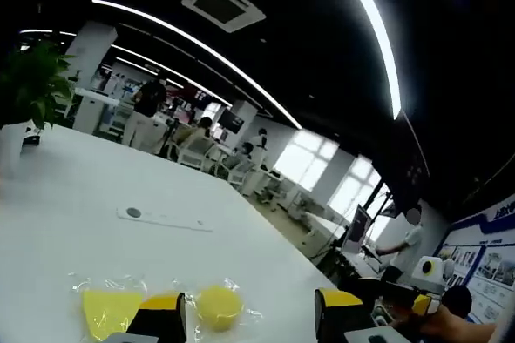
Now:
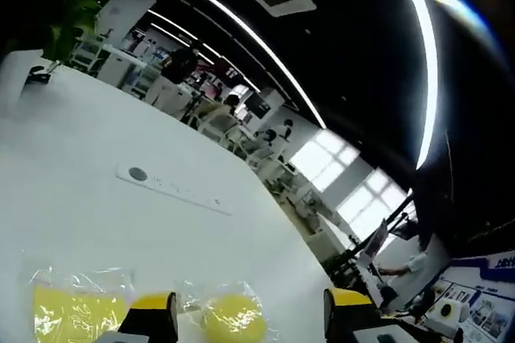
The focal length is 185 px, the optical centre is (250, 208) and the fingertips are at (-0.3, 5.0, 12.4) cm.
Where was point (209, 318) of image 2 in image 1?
[198, 303]
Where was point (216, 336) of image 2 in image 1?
[204, 317]
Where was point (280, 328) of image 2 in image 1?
[263, 312]
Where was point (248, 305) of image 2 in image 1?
[230, 293]
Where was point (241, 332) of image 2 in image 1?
[226, 314]
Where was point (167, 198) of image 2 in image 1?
[160, 227]
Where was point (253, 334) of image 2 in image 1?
[236, 315]
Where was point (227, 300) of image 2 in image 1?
[212, 290]
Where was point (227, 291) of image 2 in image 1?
[213, 284]
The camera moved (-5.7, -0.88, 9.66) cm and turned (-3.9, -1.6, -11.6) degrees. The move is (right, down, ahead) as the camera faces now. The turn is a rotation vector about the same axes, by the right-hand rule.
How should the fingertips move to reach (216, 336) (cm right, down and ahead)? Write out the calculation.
Same point in image 1: (204, 317)
Lens distortion: too large to triangulate
Depth by eye ~ 16.8 cm
Right of the camera ~ -3.8 cm
Down from the camera ~ 14.4 cm
From the fingertips = (right, down, depth) - fingertips = (-3.8, 14.4, 16.8) - (-0.3, 5.0, 12.4) = (-3.5, 9.4, 4.4) cm
Is that point where the fingertips would close? no
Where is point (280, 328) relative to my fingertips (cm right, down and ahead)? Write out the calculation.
Same point in image 1: (263, 312)
Lens distortion: too large to triangulate
Depth by eye ~ 27.2 cm
Right of the camera ~ 5.2 cm
Down from the camera ~ 21.2 cm
From the fingertips = (right, down, depth) - fingertips = (5.2, 21.2, 27.2) - (-0.3, 5.0, 12.4) = (5.5, 16.2, 14.8) cm
Is that point where the fingertips would close? no
